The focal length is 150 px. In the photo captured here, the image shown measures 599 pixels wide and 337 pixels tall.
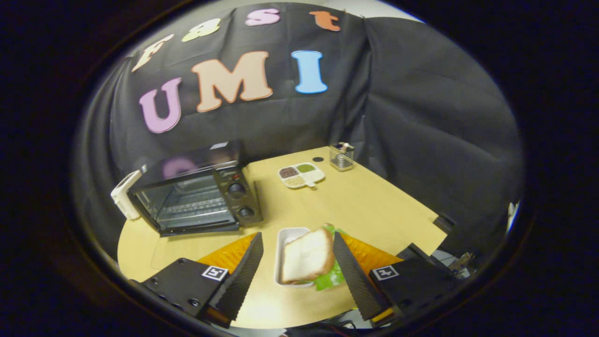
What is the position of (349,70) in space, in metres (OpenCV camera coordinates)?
(0.254, -0.652, 0.623)

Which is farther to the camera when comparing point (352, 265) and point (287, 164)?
point (287, 164)

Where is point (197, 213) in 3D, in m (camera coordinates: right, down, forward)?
(-0.308, 0.128, 0.355)

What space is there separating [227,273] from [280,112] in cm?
74.8

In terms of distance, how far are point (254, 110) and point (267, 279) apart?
72.7cm

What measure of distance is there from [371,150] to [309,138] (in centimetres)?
44.3

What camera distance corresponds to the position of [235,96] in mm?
569

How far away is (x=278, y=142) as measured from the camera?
30.05 inches

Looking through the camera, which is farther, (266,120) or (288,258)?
(266,120)

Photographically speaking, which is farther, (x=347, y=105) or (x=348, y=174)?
(x=347, y=105)

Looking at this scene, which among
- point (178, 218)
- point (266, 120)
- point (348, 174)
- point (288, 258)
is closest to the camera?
point (288, 258)

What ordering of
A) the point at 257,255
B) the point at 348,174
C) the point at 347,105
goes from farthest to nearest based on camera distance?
the point at 347,105
the point at 348,174
the point at 257,255

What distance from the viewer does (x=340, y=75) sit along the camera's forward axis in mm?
641

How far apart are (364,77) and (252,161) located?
2.792ft

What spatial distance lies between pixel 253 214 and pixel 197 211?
7.81 inches

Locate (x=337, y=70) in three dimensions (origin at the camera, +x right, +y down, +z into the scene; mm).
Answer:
(185, -644, 625)

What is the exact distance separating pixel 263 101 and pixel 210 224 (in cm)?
62.4

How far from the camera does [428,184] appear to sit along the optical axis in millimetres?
611

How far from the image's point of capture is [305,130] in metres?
0.776

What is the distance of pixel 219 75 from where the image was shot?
474 millimetres

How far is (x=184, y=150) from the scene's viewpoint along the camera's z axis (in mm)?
604

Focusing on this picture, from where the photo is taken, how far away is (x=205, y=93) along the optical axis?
0.502m

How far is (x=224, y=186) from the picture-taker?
27.2 centimetres
